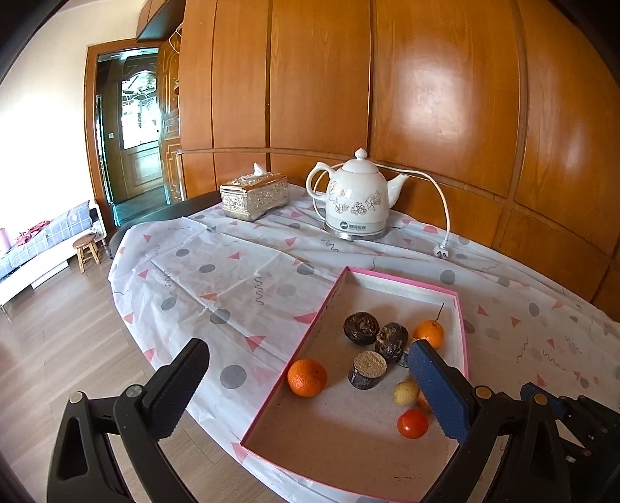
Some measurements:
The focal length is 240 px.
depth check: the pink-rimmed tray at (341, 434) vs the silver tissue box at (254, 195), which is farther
silver tissue box
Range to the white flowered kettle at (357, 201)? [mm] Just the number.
476
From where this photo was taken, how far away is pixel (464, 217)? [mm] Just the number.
486
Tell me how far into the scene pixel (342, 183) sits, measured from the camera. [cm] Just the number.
48.6
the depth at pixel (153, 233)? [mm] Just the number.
519
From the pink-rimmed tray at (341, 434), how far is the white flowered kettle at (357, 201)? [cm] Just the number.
41.3
